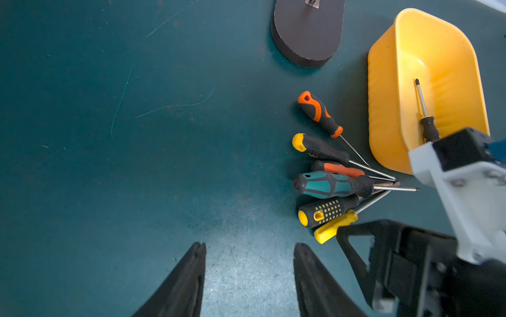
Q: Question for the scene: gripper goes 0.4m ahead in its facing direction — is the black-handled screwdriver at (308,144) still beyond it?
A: No
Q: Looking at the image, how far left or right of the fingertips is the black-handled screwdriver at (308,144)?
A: 7.7cm to the right
